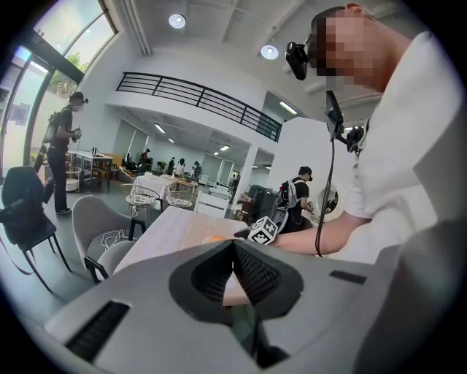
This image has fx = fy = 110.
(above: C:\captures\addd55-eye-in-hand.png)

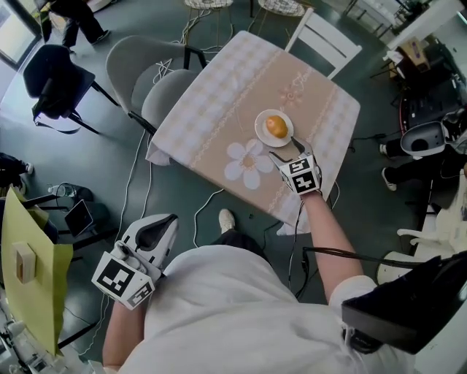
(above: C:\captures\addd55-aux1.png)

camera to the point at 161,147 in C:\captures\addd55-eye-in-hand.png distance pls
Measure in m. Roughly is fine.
Roughly 5.5 meters from the viewpoint.

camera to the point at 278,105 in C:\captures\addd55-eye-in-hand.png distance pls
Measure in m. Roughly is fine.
Its depth is about 4.6 meters.

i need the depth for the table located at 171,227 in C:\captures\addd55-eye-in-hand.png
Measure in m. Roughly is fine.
0.6 meters.

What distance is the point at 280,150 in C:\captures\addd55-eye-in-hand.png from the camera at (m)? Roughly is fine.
It's roughly 3.6 meters from the lens.

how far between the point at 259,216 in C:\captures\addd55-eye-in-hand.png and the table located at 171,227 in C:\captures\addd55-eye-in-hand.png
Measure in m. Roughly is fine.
Approximately 2.4 meters.

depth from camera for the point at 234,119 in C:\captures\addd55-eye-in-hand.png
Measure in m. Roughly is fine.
Close to 3.3 meters.

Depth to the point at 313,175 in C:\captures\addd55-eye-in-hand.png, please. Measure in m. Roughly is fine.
Somewhere near 2.3 meters.

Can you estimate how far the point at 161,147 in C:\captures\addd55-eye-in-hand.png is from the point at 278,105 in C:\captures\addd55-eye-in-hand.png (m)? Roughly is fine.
They're about 6.8 meters apart.

